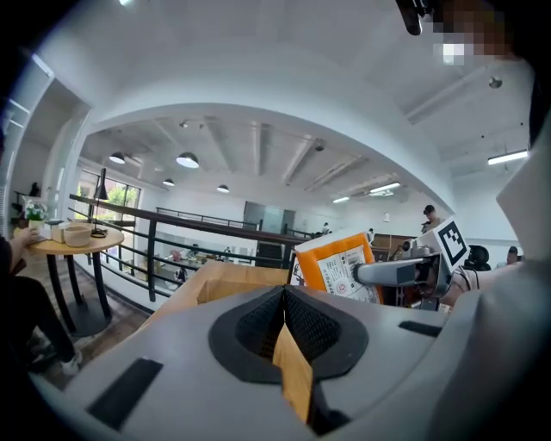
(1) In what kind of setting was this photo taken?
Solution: It was taken indoors, in a large room with a high white ceiling and dark railings.
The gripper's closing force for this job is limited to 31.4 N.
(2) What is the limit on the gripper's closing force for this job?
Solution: The gripper's closing force is limited to 31.4 N.
(3) Give me the range from the camera to the spot near x=340, y=263. Use a full sentence.
Solution: The camera depth at the spot near x=340, y=263 is 5.7 inches.
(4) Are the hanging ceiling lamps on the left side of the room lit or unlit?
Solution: The hanging lamps appear to be lit.
(5) Do you think the spot near x=232, y=282 or the spot at x=336, y=253 is closer to the camera? Use a full sentence.
Solution: Of the spot at x=336, y=253 and the spot near x=232, y=282, the one nearer the lens is the spot at x=336, y=253.
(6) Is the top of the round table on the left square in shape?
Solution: No, the top of that table is round.
